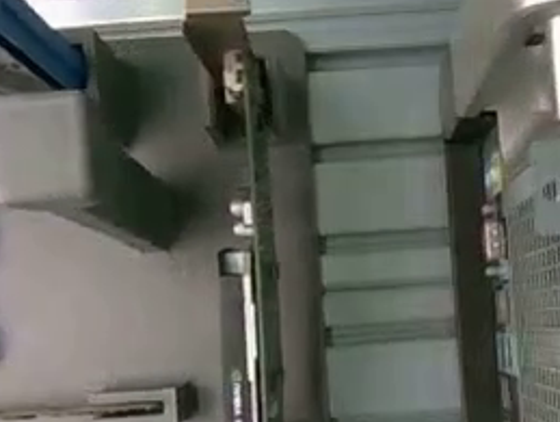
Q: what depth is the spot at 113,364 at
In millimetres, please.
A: 361 millimetres
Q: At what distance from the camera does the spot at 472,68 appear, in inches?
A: 11.1 inches
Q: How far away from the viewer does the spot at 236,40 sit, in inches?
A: 11.3 inches
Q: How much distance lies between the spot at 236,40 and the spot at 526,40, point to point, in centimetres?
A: 9.6 centimetres
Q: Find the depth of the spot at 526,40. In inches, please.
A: 9.1 inches
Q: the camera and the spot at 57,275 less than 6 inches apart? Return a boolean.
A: false
